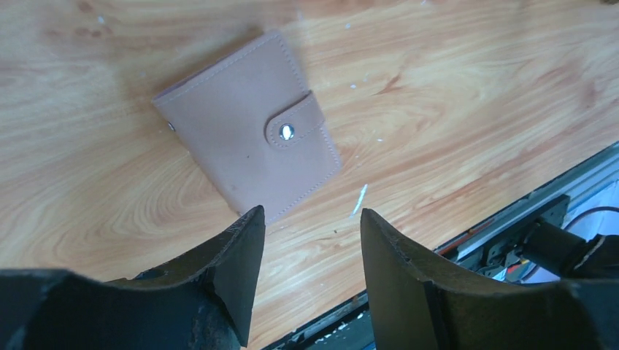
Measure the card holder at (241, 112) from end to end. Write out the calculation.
Actual size ≈ 10.2 cm
Endpoints: (214, 64), (294, 205)
Size in pixels = √((294 - 214)² + (205 - 64)²) = 162 px
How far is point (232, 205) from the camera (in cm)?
20.4
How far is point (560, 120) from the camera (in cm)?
40.2
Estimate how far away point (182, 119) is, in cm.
16.7
